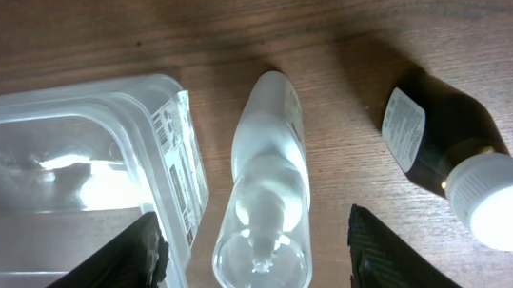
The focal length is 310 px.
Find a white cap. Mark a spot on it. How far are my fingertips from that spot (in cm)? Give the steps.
Where the fingertips would meet: pixel (241, 229), depth ~ 9.5 cm
White cap: pixel (497, 189), depth ~ 10.2 cm
Ahead = object depth - fingertip depth = 10.2 - 9.5 = 0.7 cm
Right of the fingertips ~ 8.6 cm
Down from the fingertips ~ -1.0 cm
Distance = sqrt(ahead**2 + right**2 + down**2) = sqrt(0.7**2 + 8.6**2 + (-1.0)**2) = 8.7 cm
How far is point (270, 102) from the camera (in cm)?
15.8
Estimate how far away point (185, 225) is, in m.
0.18
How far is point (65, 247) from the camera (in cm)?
30.6
